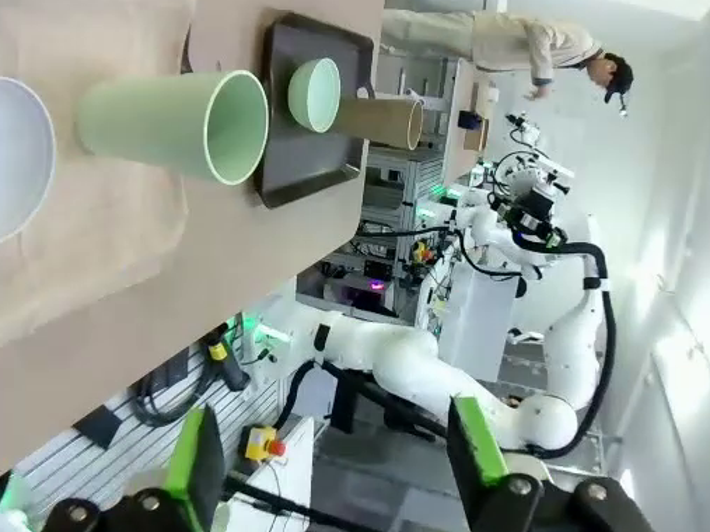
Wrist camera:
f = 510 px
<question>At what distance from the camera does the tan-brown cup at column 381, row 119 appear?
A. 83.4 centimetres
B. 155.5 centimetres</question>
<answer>A</answer>
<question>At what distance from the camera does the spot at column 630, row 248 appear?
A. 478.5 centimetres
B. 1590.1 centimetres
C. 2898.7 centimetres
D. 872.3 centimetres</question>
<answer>A</answer>
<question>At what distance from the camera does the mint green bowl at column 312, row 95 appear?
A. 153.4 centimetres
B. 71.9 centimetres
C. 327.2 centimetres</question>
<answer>B</answer>
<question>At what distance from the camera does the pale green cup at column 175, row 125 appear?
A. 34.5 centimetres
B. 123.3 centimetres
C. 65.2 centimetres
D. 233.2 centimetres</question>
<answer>A</answer>
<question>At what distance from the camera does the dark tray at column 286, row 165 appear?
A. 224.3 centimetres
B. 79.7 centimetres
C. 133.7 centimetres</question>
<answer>B</answer>
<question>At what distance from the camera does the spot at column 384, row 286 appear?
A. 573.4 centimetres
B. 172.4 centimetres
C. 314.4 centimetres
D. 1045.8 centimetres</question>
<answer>C</answer>
